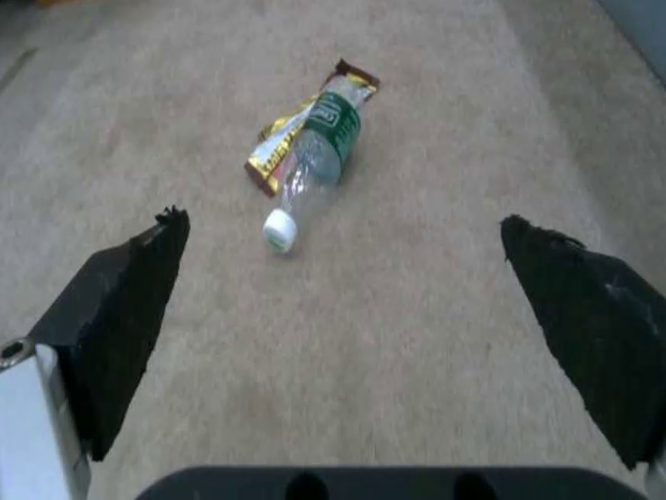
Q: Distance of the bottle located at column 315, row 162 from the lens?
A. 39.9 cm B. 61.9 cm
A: A. 39.9 cm
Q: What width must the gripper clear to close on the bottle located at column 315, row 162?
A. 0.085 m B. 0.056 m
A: B. 0.056 m
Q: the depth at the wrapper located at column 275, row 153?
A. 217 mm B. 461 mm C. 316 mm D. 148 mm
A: B. 461 mm
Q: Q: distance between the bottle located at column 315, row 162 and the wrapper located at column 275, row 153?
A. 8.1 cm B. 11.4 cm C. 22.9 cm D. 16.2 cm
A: A. 8.1 cm
